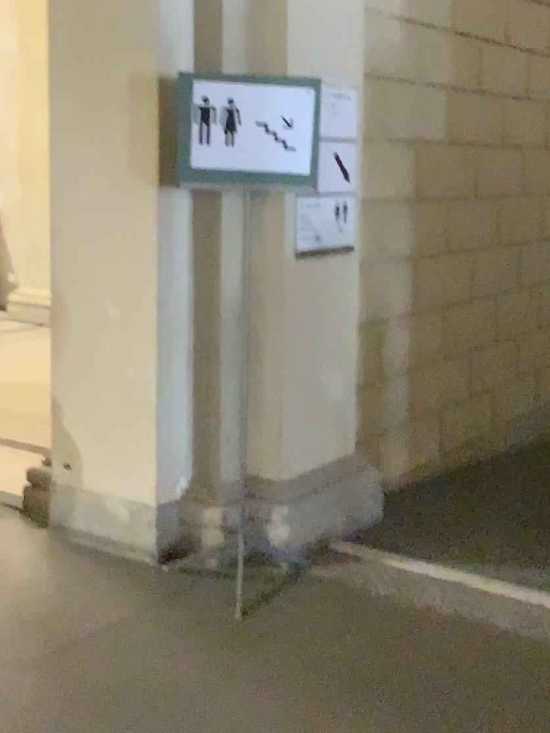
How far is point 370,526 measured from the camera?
14.6 feet

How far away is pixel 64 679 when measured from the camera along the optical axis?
319 cm

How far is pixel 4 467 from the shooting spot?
5.08 metres

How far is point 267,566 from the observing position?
3.97 metres

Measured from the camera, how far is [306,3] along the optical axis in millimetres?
3928

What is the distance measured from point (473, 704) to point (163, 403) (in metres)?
1.61

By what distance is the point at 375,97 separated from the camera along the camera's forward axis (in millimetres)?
4762

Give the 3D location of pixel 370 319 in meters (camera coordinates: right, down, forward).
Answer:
(0.44, -0.22, 4.84)

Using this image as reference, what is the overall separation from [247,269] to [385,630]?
1376 millimetres

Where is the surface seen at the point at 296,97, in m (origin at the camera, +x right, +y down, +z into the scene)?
(0.07, -0.95, 3.65)

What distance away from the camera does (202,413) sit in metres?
4.10

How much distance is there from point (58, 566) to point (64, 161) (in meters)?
1.52

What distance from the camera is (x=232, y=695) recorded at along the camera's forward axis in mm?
3112

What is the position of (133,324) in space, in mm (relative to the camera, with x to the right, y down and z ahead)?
(-529, -160, 3962)

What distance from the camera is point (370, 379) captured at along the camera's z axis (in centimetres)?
488
